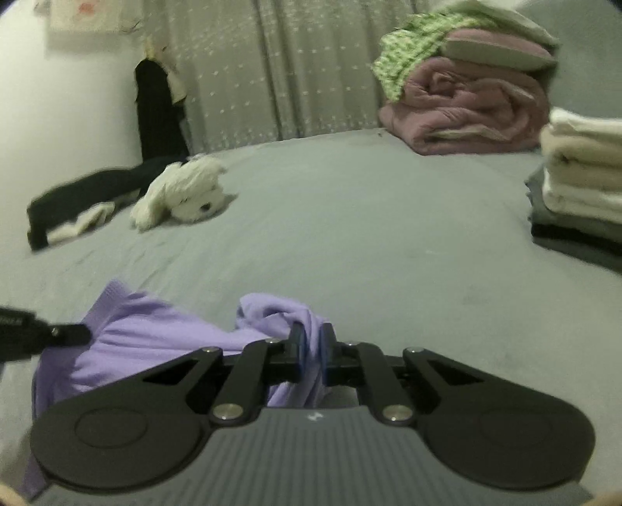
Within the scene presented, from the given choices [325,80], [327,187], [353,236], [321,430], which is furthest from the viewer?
[325,80]

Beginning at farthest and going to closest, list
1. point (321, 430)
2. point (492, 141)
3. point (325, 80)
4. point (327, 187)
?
point (325, 80) → point (492, 141) → point (327, 187) → point (321, 430)

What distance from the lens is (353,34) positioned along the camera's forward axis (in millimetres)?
1742

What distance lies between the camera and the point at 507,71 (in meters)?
0.592

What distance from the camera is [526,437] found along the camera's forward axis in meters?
0.038

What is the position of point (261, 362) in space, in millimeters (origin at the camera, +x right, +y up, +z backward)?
(-15, -30, -81)

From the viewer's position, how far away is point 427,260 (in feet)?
0.998

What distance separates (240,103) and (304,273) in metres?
2.288

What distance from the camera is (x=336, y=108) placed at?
208.3cm

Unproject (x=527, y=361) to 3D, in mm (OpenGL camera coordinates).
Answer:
(164, -78, -166)

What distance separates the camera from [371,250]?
0.342m

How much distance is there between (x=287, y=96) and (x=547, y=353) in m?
2.328

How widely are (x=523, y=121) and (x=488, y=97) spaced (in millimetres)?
144

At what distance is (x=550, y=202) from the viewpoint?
262 millimetres

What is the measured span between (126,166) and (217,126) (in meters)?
0.850

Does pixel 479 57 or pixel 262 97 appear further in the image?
pixel 262 97

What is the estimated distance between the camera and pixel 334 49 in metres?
1.835

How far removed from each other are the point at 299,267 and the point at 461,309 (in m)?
0.182

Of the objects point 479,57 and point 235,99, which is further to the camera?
point 235,99

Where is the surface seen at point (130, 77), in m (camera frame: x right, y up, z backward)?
(-1.599, 1.584, -1.786)

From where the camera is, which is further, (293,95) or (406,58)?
(293,95)

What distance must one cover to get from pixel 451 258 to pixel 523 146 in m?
0.707

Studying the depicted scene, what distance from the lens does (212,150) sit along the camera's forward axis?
231.7cm
